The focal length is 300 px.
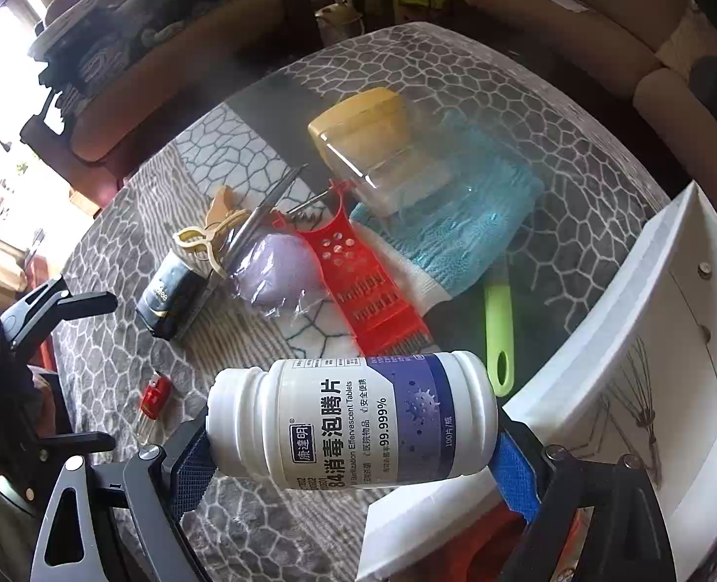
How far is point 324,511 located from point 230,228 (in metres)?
0.248

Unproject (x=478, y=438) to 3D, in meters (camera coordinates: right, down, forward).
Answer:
(0.036, 0.044, 0.078)

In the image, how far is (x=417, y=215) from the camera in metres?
0.215

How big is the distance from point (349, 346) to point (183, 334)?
150 millimetres

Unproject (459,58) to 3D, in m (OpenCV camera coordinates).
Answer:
(0.137, -0.315, 0.303)

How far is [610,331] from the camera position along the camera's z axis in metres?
0.110

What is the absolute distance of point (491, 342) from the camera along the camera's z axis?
19.8 cm

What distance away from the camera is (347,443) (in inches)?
2.98

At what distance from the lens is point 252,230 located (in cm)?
24.3

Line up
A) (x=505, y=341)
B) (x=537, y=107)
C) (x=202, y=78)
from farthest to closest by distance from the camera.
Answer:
(x=202, y=78) > (x=537, y=107) > (x=505, y=341)

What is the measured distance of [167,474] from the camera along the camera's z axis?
0.057 meters

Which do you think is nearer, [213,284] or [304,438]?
[304,438]

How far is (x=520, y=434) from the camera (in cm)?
7.6

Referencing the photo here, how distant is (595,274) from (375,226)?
0.199 m

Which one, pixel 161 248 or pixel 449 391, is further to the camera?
pixel 161 248

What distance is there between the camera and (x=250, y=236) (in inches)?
9.46

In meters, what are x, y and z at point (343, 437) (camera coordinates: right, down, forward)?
(-0.004, 0.040, 0.076)

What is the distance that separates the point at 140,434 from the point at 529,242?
1.305 feet

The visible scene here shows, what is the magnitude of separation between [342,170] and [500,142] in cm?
16.3

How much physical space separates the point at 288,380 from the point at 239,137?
316 millimetres

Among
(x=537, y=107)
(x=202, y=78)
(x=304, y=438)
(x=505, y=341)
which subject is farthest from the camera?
(x=202, y=78)

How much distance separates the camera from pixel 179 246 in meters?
0.264

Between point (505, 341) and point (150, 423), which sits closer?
point (505, 341)
